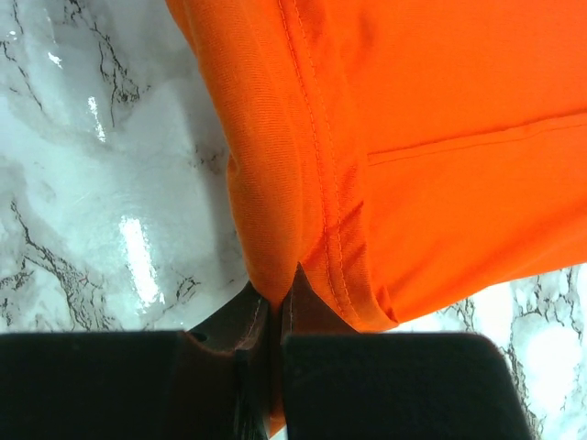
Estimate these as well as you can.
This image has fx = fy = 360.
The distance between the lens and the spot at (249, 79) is 0.100 meters.
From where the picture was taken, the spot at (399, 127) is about 0.166 meters away.
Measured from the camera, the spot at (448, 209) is 0.178 meters away.
